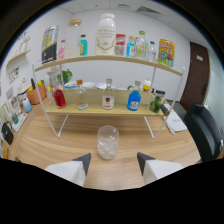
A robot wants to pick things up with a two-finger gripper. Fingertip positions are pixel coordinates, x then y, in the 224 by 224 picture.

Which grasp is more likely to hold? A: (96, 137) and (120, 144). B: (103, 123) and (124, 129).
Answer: A

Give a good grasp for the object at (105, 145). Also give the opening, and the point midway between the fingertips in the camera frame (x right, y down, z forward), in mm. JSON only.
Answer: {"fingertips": [[94, 137], [121, 139]], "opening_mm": 82, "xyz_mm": [-12, 80, 257]}

